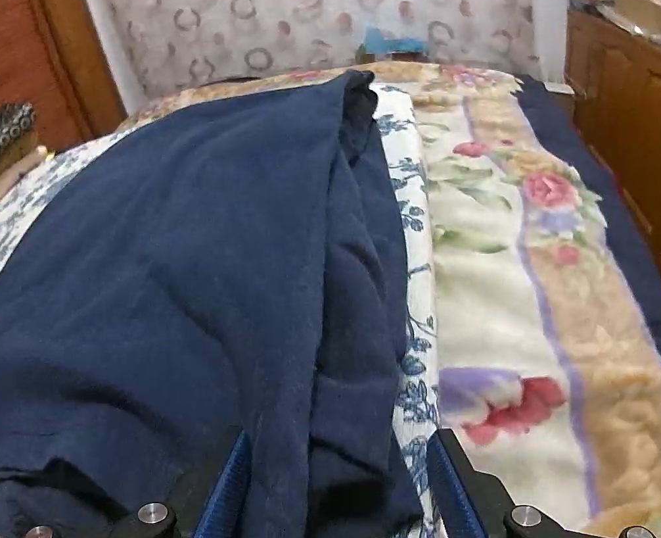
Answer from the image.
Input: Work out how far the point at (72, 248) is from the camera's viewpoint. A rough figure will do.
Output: From where the picture was taken, the point at (72, 248) is about 211mm away.
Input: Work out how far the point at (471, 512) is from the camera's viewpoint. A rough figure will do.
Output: From where the picture was taken, the point at (471, 512) is about 70mm away.
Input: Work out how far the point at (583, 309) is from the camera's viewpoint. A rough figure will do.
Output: From where the picture was taken, the point at (583, 309) is about 453mm away.
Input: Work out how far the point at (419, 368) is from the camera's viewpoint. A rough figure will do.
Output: From where the picture was taken, the point at (419, 368) is about 138mm away.
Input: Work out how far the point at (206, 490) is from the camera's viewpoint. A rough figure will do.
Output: From where the picture was taken, the point at (206, 490) is about 76mm away.
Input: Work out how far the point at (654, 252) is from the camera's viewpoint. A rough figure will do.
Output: From where the picture was taken, the point at (654, 252) is about 1043mm away.
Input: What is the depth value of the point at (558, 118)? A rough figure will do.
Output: The point at (558, 118) is at a depth of 912mm.
